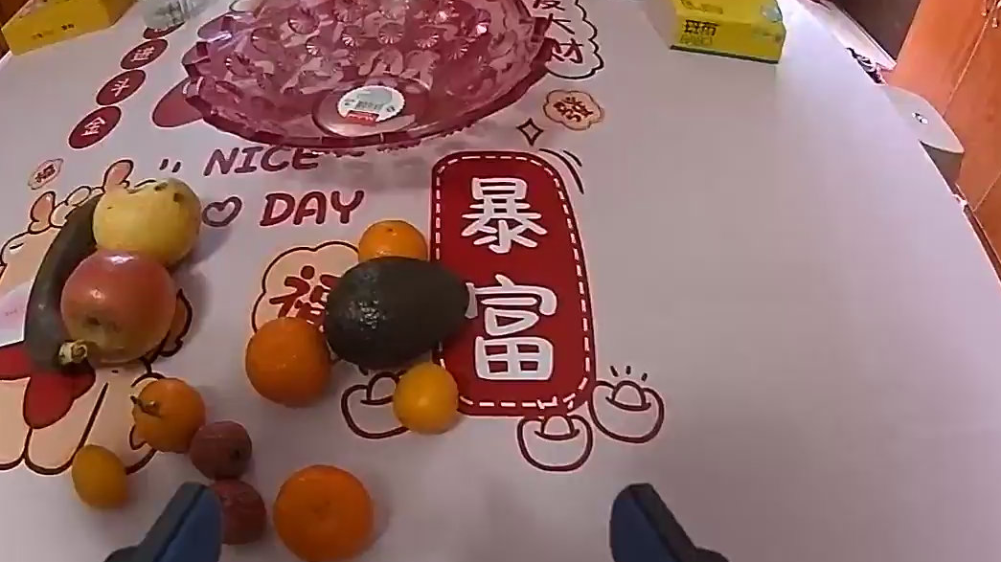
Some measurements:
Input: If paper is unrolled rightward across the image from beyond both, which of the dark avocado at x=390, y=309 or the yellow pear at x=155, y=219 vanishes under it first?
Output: the yellow pear
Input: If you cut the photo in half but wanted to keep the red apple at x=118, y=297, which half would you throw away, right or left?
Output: right
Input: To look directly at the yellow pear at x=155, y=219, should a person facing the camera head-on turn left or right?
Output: right
